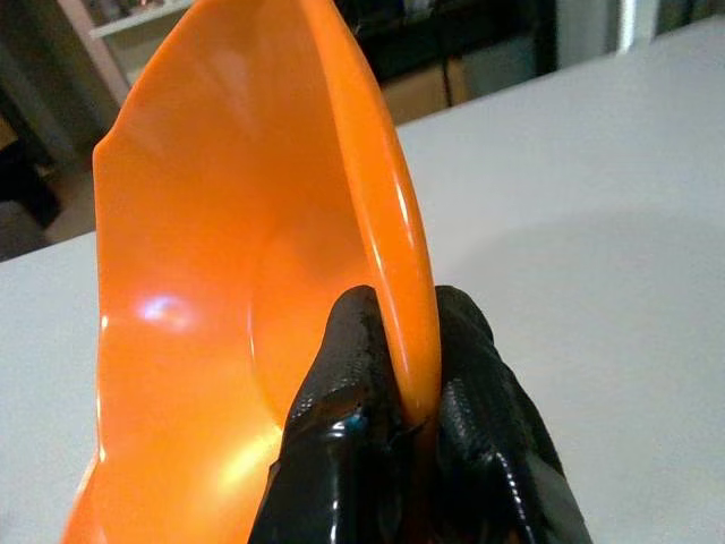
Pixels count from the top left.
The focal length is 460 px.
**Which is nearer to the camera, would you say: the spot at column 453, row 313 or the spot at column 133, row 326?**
The spot at column 453, row 313.

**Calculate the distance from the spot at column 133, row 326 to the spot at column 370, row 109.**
Approximately 6.6 inches.

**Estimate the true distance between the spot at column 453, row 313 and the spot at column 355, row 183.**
Approximately 1.0 inches.

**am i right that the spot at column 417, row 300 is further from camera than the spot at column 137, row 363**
No.

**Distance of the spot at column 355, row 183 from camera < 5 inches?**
Yes.

